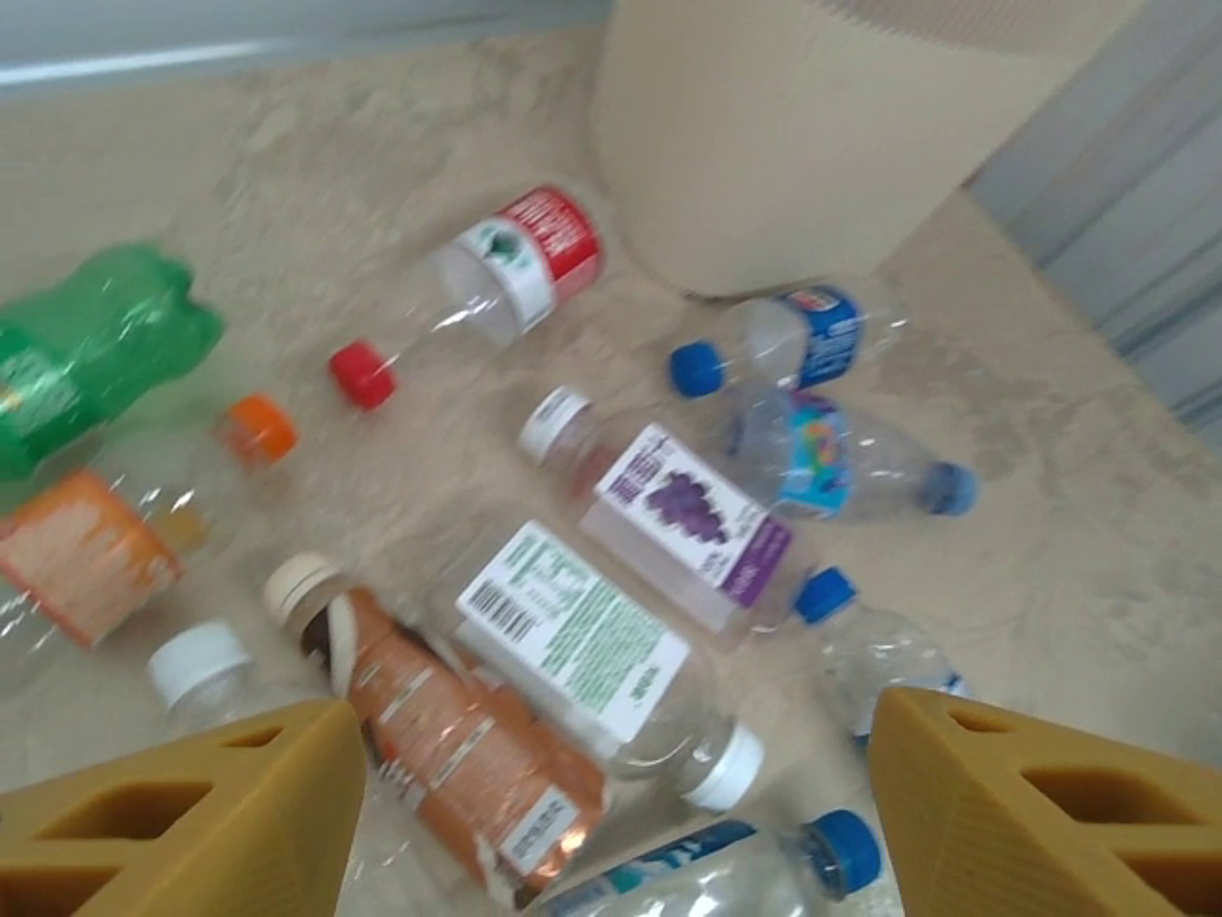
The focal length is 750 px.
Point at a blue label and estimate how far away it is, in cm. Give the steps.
Position in the image: (833, 316)
Edges: (816, 287), (836, 377)
Span in pixels = sqrt((836 - 816)**2 + (377 - 287)**2) = 92 px
True span ~ 5.5 cm
Depth = focal length * true span / span in pixels = 750 * 5.5 / 92 = 44.8 cm
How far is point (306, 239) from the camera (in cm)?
42.6
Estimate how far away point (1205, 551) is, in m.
0.516
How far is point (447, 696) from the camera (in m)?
0.281
